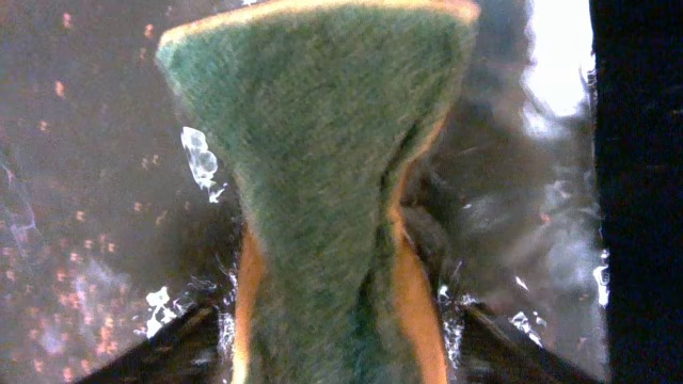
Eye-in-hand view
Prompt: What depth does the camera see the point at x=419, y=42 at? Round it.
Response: 8 cm

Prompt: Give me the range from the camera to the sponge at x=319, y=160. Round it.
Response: 8 cm

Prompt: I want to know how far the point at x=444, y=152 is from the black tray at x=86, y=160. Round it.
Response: 9 cm

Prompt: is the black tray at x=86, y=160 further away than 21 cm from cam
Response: nope

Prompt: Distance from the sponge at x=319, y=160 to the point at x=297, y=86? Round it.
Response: 2 cm

